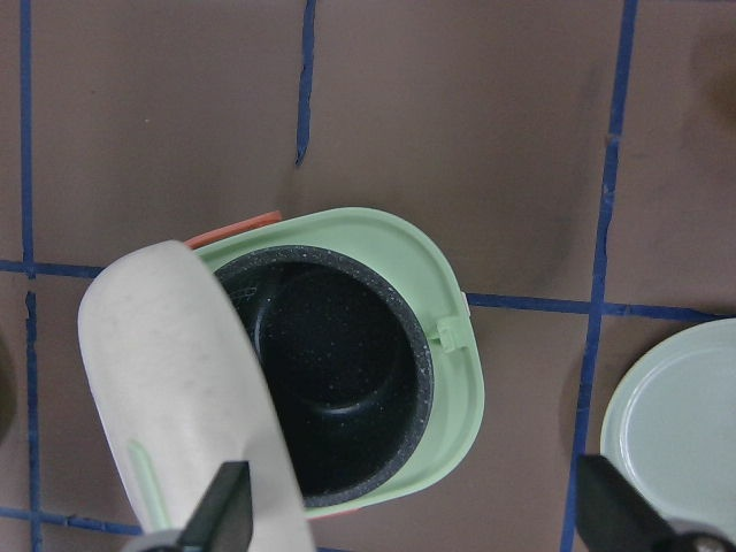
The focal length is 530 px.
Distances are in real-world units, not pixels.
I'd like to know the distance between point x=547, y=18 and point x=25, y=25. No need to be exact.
43 cm.
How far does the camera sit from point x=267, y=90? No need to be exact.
43 cm.
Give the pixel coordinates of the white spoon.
I don't see the white spoon anywhere in the frame.
